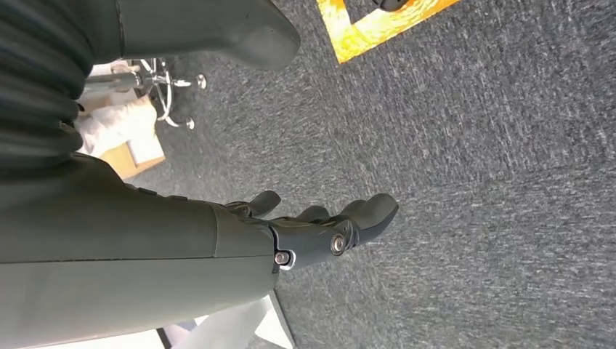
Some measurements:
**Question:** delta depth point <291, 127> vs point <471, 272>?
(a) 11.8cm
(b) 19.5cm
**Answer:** b

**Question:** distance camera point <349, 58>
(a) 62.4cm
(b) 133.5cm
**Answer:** a

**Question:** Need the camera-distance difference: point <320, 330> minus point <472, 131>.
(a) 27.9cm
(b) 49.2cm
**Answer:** b

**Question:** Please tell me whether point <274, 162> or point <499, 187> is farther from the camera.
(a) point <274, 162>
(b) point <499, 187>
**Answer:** a

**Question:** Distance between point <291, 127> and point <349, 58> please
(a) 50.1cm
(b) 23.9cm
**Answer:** b

